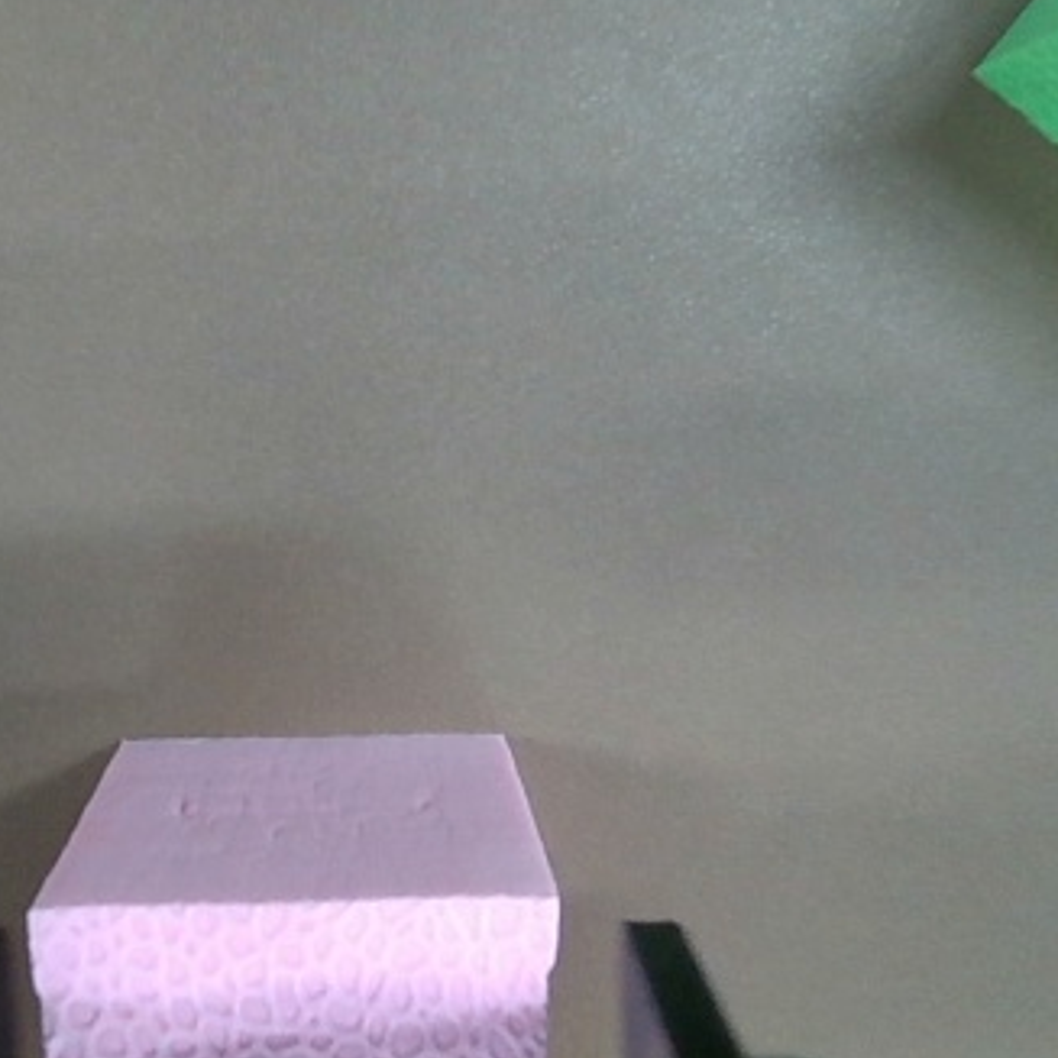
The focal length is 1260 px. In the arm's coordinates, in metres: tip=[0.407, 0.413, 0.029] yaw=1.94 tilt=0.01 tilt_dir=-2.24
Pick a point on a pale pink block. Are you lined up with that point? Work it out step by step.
Pale pink block: pixel (292, 849)
Where the gripper would land: (316, 965)
Offset right in the picture ≈ -0.001 m
Offset up in the picture ≈ 0.022 m
Picture right, in the arm's axes = (cos(yaw), sin(yaw)) = (cos(1.94), sin(1.94)) = (-0.361, 0.933)
Picture up, in the arm's axes = (-sin(yaw), cos(yaw)) = (-0.933, -0.361)
Move = offset right × picture right + offset up × picture up = -0.001 × (-0.361, 0.933) + 0.022 × (-0.933, -0.361) = (-0.020, -0.009) m
Goal = tip + move = (0.407, 0.413) + (-0.020, -0.009) = (0.387, 0.404) m
Length of the move = √((-0.020)² + (-0.009)²) = 0.022 m
Lined up (within 0.02 m)? 0.022 ≥ 0.02, so no
